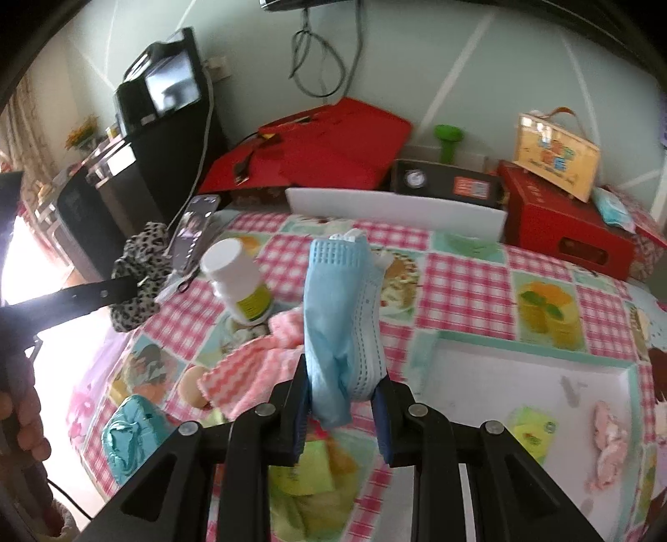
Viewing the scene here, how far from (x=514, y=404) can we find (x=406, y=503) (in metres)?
0.138

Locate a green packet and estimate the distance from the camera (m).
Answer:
(533, 429), 0.150 m

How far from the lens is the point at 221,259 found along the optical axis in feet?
0.787

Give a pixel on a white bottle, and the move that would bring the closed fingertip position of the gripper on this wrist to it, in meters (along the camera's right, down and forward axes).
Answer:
[237, 279], offset (-0.105, -0.051, 0.121)

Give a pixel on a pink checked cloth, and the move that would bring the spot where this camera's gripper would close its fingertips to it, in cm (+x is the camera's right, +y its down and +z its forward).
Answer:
[249,370], offset (-9.3, 4.3, 11.8)

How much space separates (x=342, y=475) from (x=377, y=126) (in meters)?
0.596

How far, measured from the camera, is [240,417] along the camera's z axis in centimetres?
7.1

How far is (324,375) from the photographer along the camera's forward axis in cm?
9.7

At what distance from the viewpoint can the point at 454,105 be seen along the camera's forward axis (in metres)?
0.459

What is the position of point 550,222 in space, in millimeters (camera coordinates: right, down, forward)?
(387, -131, 334)

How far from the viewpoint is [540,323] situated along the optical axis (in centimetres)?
24.2

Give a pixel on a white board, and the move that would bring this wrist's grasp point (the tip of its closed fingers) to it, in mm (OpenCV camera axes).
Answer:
(396, 212), offset (99, -176, 287)

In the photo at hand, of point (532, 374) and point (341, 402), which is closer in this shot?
point (341, 402)

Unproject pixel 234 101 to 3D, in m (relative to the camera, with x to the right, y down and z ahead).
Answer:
(-0.335, -0.625, 0.608)

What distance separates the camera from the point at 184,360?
0.282 m

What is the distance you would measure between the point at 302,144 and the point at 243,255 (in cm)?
28.3

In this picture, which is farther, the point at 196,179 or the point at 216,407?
the point at 196,179

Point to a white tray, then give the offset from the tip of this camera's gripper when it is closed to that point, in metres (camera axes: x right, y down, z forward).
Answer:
[520, 375], offset (0.189, 0.048, 0.078)

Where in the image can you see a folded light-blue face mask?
(342, 308)

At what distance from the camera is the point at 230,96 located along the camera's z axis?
0.597 m

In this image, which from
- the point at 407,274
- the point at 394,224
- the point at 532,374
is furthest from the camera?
the point at 394,224

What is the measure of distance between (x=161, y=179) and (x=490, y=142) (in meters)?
0.866

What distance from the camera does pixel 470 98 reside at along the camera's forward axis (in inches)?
16.76
